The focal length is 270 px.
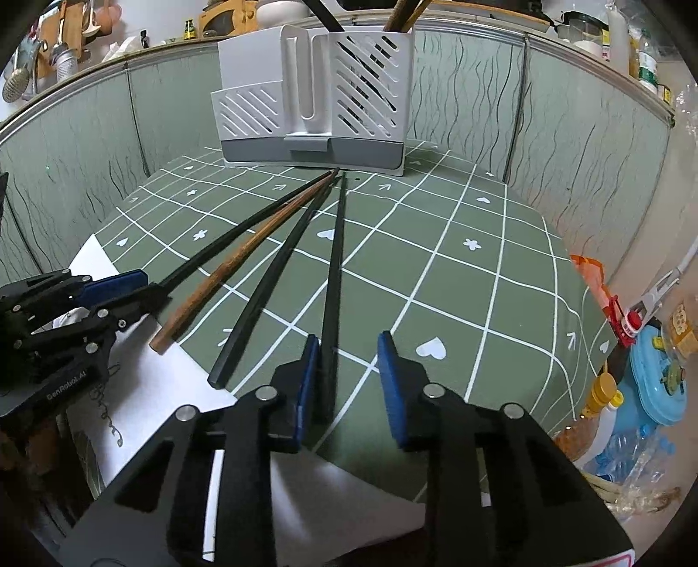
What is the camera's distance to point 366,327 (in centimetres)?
13.8

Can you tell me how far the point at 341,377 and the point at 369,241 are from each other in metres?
0.103

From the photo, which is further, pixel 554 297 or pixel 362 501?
pixel 554 297

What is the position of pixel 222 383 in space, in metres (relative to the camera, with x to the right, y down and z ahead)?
(-0.060, 0.050, 0.113)

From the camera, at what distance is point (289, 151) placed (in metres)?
0.285

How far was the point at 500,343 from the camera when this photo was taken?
5.00 inches

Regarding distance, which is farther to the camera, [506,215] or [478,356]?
[506,215]

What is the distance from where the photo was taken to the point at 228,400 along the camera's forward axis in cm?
10.7

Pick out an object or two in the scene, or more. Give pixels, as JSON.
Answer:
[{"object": "metal strainer", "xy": [17, 83]}]

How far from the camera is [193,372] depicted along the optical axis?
0.379 feet

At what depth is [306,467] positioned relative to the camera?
8.7 cm

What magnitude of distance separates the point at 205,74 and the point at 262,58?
67.3 centimetres

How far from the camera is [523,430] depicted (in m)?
0.055

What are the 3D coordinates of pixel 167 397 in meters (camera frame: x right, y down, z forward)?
(-0.089, 0.059, 0.103)

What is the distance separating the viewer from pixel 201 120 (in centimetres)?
68.6

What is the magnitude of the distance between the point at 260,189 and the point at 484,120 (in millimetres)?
562

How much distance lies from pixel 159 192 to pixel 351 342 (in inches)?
12.67

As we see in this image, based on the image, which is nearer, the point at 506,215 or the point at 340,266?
the point at 340,266
